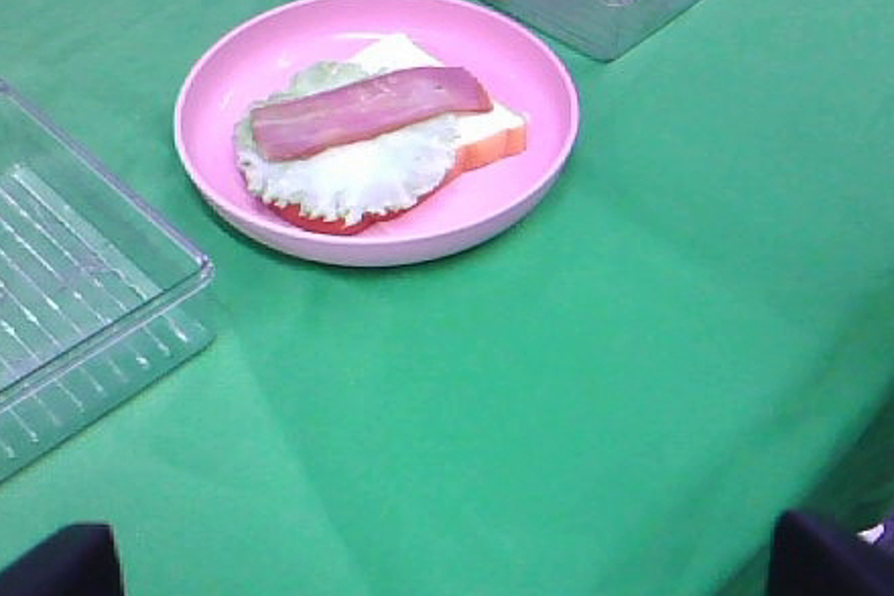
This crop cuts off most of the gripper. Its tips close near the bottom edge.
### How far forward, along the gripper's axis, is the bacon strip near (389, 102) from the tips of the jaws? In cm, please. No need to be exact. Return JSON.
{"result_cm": 43}

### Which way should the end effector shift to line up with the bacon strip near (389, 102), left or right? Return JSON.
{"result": "left"}

